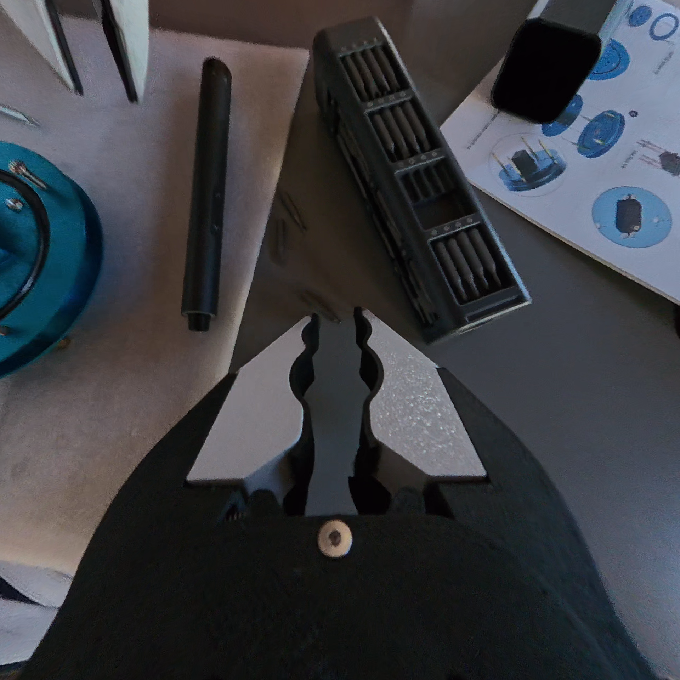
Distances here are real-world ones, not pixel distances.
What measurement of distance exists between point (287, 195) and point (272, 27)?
0.13 m

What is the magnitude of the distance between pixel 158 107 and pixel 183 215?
7.9cm

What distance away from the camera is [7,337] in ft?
0.40

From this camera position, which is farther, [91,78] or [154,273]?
[91,78]

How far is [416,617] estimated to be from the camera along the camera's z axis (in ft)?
0.14

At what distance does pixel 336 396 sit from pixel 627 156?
0.23 meters

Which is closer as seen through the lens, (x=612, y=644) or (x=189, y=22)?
(x=612, y=644)

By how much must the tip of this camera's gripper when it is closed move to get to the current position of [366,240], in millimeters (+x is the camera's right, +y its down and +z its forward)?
(17, -45, 13)

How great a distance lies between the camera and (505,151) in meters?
0.18

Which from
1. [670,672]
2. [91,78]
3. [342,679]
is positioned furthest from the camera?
[91,78]

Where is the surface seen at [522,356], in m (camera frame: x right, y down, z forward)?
(0.098, 0.009, 0.153)

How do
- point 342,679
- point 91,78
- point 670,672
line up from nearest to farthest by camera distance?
1. point 342,679
2. point 670,672
3. point 91,78

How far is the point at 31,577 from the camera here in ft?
0.60

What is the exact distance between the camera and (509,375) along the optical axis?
0.494ft

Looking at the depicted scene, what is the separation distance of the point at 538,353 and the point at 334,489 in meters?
0.13

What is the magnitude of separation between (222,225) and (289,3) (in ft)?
0.60

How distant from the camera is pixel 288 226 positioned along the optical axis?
167 mm

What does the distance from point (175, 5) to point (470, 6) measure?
20.7cm

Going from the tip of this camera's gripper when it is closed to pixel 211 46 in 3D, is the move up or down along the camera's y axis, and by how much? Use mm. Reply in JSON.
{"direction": "up", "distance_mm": 182}

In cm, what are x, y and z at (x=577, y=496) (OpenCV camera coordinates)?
(11.5, 7.6, 13.8)

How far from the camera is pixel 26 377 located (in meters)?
0.14

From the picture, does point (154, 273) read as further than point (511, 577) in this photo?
Yes

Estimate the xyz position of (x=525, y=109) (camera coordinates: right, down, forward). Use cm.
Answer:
(11.5, -14.3, 17.7)

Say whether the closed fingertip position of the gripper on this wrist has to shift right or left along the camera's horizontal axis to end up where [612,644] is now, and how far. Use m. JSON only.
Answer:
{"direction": "right", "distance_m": 0.042}

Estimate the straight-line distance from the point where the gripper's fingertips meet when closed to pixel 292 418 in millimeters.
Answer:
83

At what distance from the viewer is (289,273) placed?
0.16m

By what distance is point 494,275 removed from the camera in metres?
0.12
